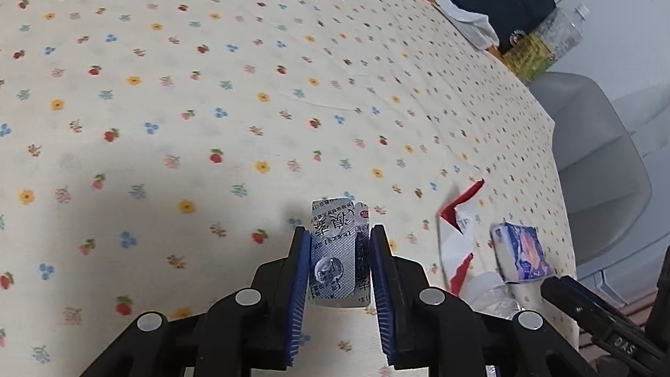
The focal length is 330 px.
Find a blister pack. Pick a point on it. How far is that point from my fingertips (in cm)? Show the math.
Where the fingertips would meet: at (336, 239), depth ≈ 13.1 cm
Blister pack: at (335, 255), depth ≈ 10.9 cm
Forward = object depth - fingertip depth = 10.9 - 13.1 = -2.2 cm
Right of the fingertips ≈ 0.0 cm
Down from the fingertips ≈ 0.0 cm
Straight-line distance = √(forward² + right² + down²) = √((-2.2)² + 0.0² + 0.0²) = 2.2 cm
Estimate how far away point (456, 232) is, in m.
0.214
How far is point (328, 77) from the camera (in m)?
0.244
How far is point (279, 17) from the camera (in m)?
0.254
